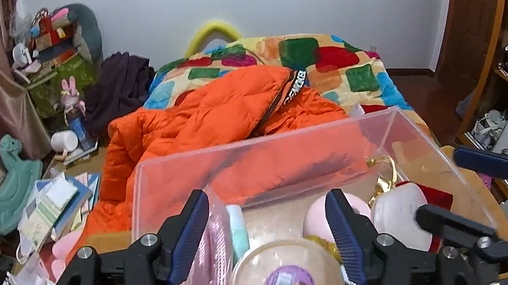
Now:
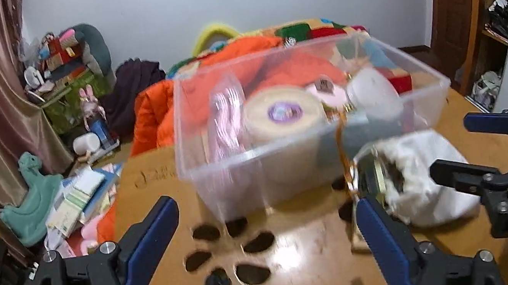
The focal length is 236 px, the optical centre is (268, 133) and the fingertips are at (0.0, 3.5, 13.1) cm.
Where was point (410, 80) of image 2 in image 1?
[451, 201]
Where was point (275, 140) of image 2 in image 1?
out of view
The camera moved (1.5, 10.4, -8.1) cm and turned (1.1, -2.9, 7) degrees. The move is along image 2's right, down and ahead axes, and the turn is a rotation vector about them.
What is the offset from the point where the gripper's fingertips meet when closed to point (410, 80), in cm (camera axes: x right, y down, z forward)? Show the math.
Same point in image 1: (451, 201)
Lens distortion: too large to triangulate
Depth by eye: about 23.0 cm
Right of the camera: about 16.3 cm
Down from the camera: about -6.1 cm
Offset = (right, down, depth) - fingertips = (16.3, -6.1, 23.0) - (0.0, 3.5, 13.1) = (16.3, -9.6, 9.9) cm
Would closing now pinch that exact spot? no
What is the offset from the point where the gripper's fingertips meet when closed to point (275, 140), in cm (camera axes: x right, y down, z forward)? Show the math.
Same point in image 1: out of view, so can't triangulate
Depth by eye: about 16.7 cm
Right of the camera = (x - centre x) * depth / focal length = (275 - 268) * 16.7 / 236 = 0.5 cm
Down from the camera = (y - centre y) * depth / focal length = (140 - 133) * 16.7 / 236 = 0.5 cm
Offset = (right, down, depth) - fingertips = (0.5, 0.5, 16.7) - (0.0, 3.5, 13.1) = (0.5, -3.0, 3.6) cm
Would closing now pinch that exact spot? no
